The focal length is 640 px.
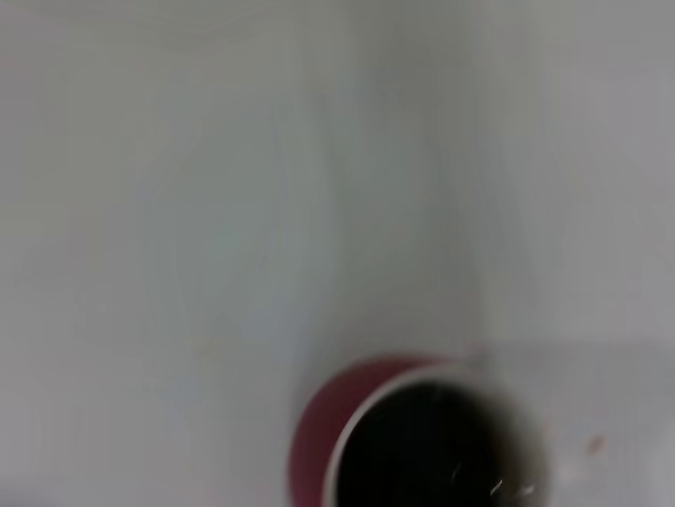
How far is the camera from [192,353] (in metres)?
0.287

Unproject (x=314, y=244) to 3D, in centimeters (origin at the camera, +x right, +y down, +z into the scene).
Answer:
(-1.4, -0.5, 30.7)

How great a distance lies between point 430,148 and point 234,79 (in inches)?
4.07

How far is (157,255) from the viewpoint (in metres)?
0.292

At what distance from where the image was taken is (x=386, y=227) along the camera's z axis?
1.033 feet

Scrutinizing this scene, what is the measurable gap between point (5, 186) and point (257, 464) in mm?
166

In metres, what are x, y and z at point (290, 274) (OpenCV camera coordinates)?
(-0.026, 0.009, 0.302)

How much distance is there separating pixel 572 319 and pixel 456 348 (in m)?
0.064

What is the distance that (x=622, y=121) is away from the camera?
0.350 m

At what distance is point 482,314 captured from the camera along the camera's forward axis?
316 mm

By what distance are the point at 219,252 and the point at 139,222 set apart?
0.038 meters

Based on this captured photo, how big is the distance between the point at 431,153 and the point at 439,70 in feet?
0.150

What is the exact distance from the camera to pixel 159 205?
0.296m

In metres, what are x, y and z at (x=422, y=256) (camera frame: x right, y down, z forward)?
(0.038, 0.001, 0.316)

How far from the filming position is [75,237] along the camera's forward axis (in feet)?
0.942

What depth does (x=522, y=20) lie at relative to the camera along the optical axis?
0.349m

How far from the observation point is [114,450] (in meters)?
0.274

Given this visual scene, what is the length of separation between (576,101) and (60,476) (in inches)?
12.17
